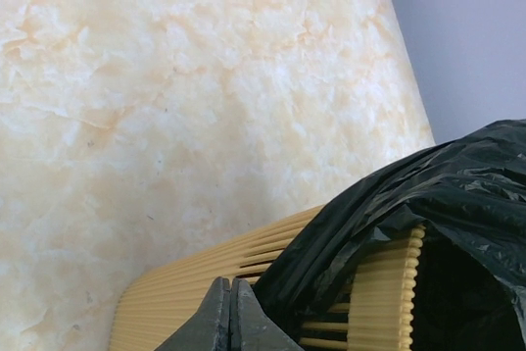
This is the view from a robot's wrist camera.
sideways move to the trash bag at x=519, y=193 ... right 78 mm
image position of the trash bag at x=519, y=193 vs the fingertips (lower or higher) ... higher
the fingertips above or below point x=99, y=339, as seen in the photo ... above
